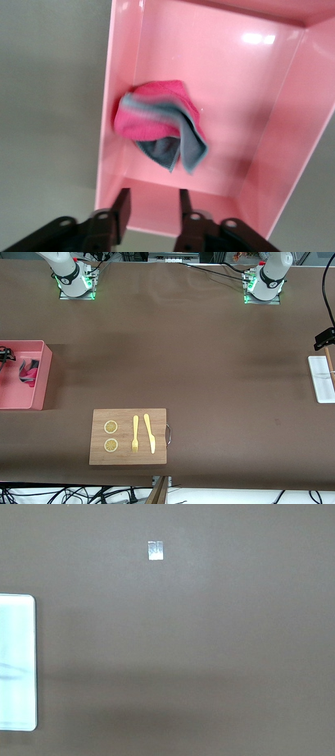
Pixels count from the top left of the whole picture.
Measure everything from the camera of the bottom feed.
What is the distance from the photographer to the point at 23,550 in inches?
20.99

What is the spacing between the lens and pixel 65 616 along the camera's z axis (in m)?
0.55

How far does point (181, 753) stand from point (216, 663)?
17.9 centimetres

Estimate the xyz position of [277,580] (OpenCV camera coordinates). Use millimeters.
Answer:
(189, -84, 559)

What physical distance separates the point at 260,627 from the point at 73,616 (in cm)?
32.8

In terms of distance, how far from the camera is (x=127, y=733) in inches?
22.30

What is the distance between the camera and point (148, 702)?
56.4cm

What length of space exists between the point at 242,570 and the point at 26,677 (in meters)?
0.42

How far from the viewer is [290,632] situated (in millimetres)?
567

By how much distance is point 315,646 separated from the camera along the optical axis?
22.51 inches

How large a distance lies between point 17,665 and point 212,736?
14.57 inches

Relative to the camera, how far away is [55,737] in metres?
0.56

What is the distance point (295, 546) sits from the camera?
0.56 meters

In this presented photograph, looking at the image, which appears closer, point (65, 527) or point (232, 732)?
point (65, 527)

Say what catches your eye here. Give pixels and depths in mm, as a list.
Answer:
- white tray (10, 694): 543 mm

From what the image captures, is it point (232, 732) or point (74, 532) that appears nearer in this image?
point (74, 532)

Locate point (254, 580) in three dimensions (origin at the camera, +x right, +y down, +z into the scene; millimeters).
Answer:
(149, -85, 557)

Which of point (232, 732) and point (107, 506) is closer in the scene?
point (107, 506)
